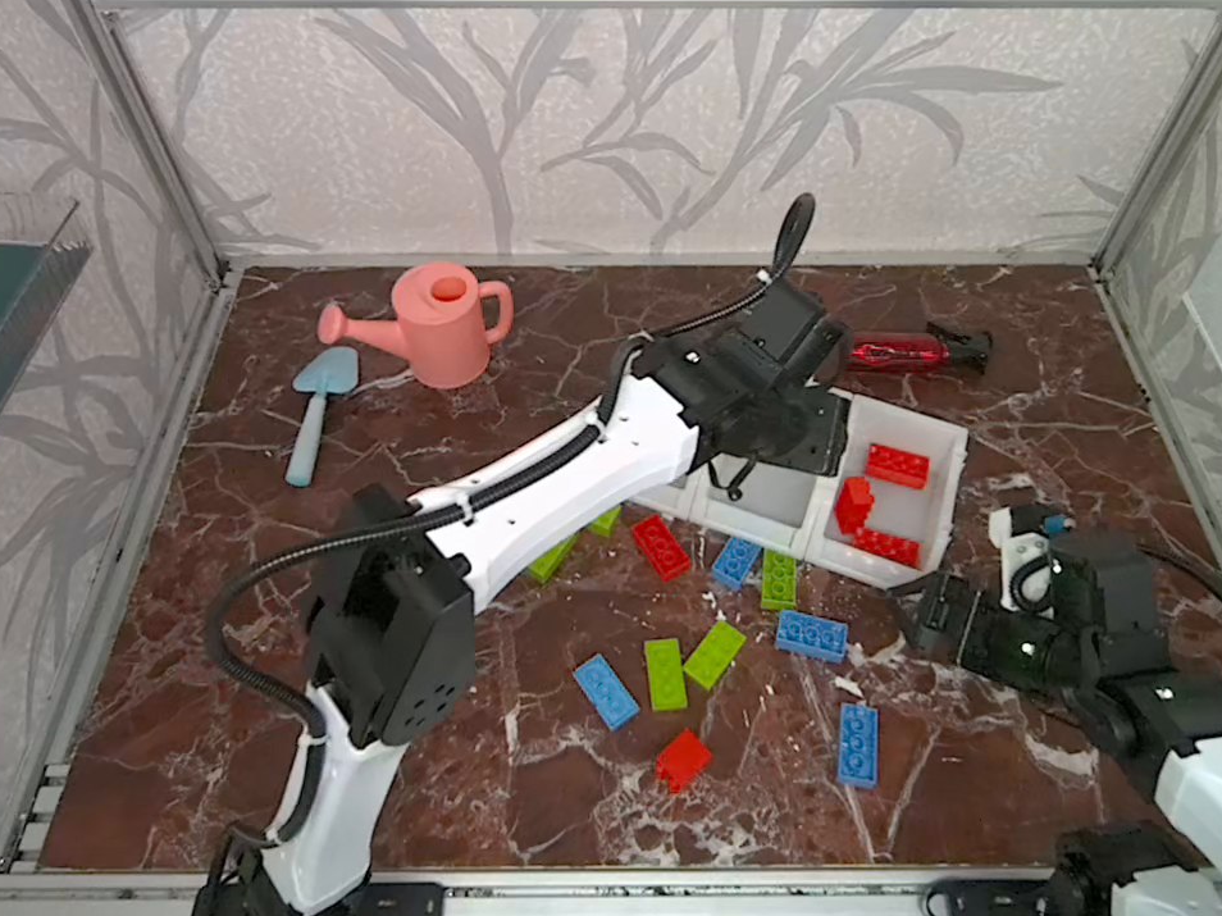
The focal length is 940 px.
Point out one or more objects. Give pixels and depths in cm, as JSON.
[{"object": "blue lego", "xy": [860, 730], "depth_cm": 83.6}, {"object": "blue lego", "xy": [796, 633], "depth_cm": 89.9}, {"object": "red lego", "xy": [685, 756], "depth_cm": 82.1}, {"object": "red lego near bins", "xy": [655, 539], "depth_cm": 95.7}, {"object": "green lego centre tilted", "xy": [711, 655], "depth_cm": 88.9}, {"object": "green lego centre upright", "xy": [665, 674], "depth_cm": 88.5}]
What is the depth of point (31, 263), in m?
0.722
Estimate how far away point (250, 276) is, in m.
1.224
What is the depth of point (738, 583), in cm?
93.1
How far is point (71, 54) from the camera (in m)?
0.969
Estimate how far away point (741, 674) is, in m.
0.893
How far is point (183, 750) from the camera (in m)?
0.847
